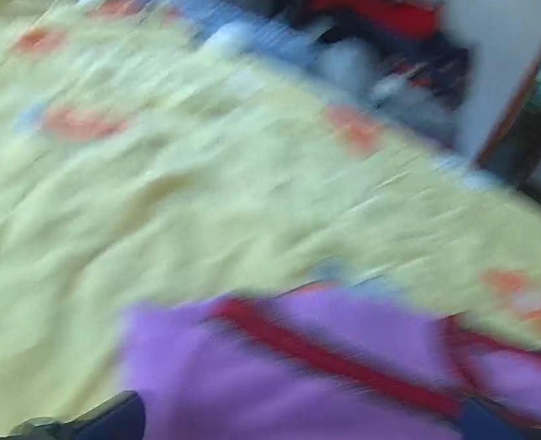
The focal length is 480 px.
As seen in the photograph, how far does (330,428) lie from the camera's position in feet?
0.658

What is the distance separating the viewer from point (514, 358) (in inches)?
11.99

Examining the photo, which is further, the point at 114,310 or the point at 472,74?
the point at 472,74

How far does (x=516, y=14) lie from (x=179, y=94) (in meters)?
2.214

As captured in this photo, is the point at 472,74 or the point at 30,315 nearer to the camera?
the point at 30,315

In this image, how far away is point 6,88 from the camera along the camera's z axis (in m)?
0.351

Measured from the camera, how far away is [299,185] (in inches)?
15.98

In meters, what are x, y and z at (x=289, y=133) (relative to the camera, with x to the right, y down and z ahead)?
(0.019, -0.091, 0.505)

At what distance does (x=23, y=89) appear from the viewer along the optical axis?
1.178 ft

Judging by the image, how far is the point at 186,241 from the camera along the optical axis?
28.4 centimetres

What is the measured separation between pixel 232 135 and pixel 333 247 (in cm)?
15.9

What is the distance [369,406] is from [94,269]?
154mm

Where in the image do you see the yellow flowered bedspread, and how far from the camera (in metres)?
[53,212], 0.257 metres

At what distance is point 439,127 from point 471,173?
1.428 m

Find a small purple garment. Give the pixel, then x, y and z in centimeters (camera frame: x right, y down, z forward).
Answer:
[312,420], at (1.8, 8.8, 20.1)

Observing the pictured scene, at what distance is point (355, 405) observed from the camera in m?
0.215

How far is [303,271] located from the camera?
299 mm

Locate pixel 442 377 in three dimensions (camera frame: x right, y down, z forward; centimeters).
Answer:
(9.9, 8.9, 25.7)
